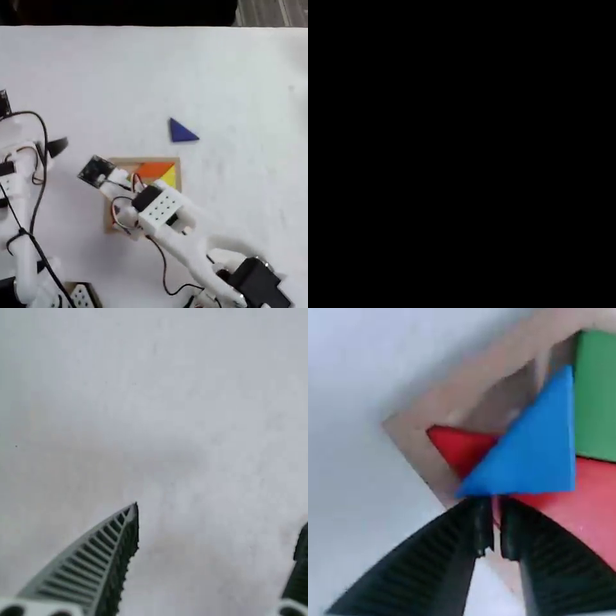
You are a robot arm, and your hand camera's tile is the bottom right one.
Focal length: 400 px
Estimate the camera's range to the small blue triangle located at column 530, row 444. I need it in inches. The camera is 4.3 in from the small blue triangle located at column 530, row 444.
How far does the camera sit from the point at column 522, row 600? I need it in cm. The point at column 522, row 600 sits about 13.1 cm away.
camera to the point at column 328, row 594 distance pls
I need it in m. 0.146 m, roughly.
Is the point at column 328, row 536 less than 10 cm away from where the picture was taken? no
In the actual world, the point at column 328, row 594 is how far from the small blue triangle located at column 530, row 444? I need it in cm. About 8.9 cm.
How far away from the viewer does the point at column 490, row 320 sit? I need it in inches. The camera is 4.4 in from the point at column 490, row 320.
